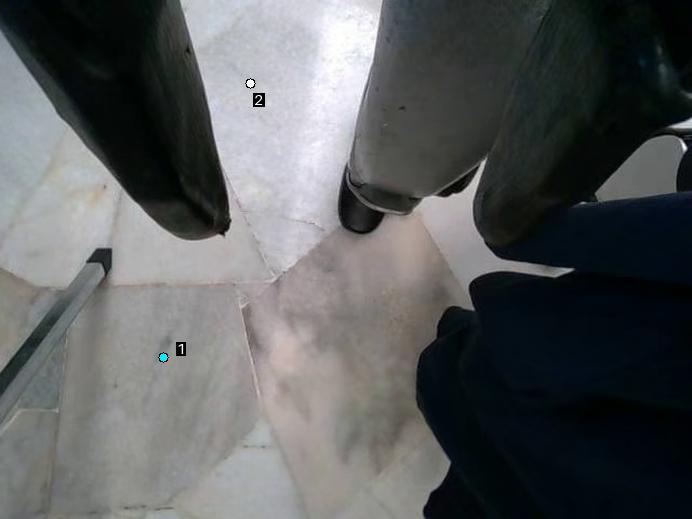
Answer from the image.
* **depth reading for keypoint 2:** 616 millimeters
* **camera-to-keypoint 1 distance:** 593 millimeters
